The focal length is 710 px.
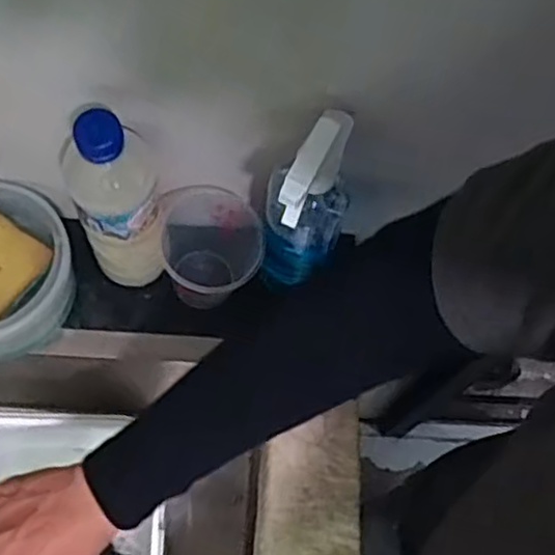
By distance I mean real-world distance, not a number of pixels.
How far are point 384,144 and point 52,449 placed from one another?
438mm

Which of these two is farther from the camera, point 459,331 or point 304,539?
point 304,539

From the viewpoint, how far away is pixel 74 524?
491 mm

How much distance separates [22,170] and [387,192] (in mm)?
308

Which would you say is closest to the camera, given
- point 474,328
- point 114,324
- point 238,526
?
point 474,328

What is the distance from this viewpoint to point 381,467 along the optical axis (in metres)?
1.512

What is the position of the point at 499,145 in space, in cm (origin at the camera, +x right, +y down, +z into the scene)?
(16.1, -9.6, 52.2)

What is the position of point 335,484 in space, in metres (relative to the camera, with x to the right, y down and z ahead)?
(0.049, 0.177, 0.610)

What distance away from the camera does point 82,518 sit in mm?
494

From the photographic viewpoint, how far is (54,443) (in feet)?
2.314

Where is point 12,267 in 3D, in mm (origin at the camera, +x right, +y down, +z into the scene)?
(-220, -9, 588)

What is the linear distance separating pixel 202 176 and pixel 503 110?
24.1 centimetres

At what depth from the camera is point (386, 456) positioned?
1.499 metres

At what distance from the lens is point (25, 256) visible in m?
0.591

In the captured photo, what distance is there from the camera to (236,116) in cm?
52.8

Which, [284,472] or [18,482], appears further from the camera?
[284,472]

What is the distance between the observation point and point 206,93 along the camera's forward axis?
503mm

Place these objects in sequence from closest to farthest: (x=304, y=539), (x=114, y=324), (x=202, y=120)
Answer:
(x=202, y=120), (x=304, y=539), (x=114, y=324)

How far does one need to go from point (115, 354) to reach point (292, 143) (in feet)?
0.797

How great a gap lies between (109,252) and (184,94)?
15.3cm

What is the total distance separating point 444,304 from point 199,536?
519 mm

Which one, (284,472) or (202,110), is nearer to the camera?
(202,110)

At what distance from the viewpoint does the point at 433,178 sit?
0.584 metres
